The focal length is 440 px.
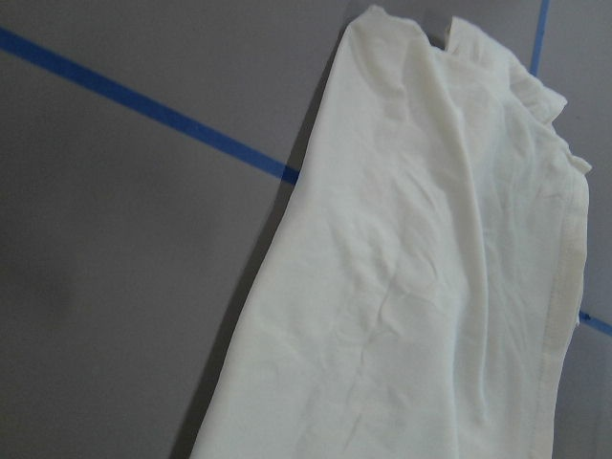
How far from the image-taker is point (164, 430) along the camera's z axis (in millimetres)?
226

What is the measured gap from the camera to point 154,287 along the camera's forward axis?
0.751ft

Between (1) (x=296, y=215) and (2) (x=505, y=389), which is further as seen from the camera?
(2) (x=505, y=389)

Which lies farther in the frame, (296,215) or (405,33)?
(405,33)

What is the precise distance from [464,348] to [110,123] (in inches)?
10.51

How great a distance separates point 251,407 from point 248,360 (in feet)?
0.083

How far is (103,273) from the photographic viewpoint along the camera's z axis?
0.218 metres

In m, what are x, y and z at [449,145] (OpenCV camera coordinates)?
(0.099, -0.060, 0.309)

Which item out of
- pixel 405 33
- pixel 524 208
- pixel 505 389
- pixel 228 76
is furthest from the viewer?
pixel 524 208

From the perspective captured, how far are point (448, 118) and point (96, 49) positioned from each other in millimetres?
223

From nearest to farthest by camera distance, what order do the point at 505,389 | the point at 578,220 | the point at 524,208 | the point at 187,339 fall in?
the point at 187,339 < the point at 505,389 < the point at 524,208 < the point at 578,220

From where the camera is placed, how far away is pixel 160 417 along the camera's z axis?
0.741ft

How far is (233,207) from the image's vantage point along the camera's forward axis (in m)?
0.252

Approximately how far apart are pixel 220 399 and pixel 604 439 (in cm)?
37.9

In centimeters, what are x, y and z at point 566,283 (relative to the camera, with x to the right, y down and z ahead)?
(22.5, 4.5, 38.5)

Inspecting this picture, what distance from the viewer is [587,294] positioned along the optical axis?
41.1 cm

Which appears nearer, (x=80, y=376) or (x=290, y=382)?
(x=80, y=376)

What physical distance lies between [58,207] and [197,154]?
0.242ft

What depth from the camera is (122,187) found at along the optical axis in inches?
8.87

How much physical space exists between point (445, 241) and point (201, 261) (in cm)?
16.5

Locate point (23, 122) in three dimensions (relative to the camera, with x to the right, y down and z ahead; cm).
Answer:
(-13.2, -5.1, 20.7)

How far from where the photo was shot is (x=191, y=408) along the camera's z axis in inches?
9.19

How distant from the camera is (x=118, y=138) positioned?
0.226 m
